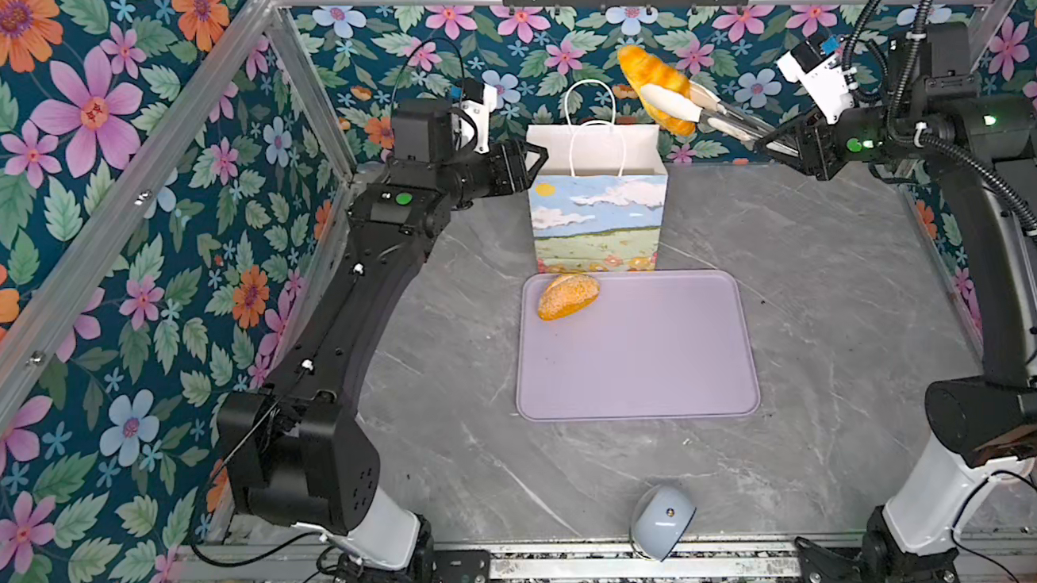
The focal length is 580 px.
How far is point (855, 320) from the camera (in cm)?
100.6
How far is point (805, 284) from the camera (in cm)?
106.1
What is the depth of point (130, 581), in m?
0.713
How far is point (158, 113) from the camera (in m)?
0.758
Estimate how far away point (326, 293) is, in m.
0.503
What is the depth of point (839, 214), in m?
1.149
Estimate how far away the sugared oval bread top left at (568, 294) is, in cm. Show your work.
True span: about 11.2 cm
Endpoints: (538, 309), (597, 280)
Apparent span = sqrt((597 - 538)^2 + (309 - 280)^2) = 66 px
Depth = focal length * true span / apparent span = 580 * 11.2 / 66 = 98.4 cm
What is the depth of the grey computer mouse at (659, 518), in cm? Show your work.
True span: about 8.5 cm
Endpoints: (642, 549), (676, 488)
Apparent span = sqrt((676 - 642)^2 + (549 - 488)^2) = 70 px
Depth = focal length * true span / apparent span = 580 * 8.5 / 70 = 70.4 cm
